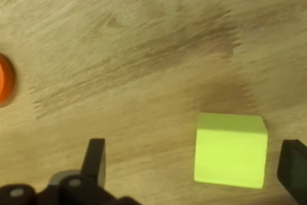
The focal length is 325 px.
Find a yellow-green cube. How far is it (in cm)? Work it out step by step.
Location: (230, 150)
Edge pixels: (195, 147), (266, 153)
Size in pixels = √((266 − 195)² + (153 − 147)²) = 71 px
Real size ≈ 3.4 cm
Distance from the camera = focal length × real size ÷ size in pixels = 325 × 3.4 ÷ 71 = 15.6 cm
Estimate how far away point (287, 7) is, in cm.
17.3
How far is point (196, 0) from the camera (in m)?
0.18
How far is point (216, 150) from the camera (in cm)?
16.3
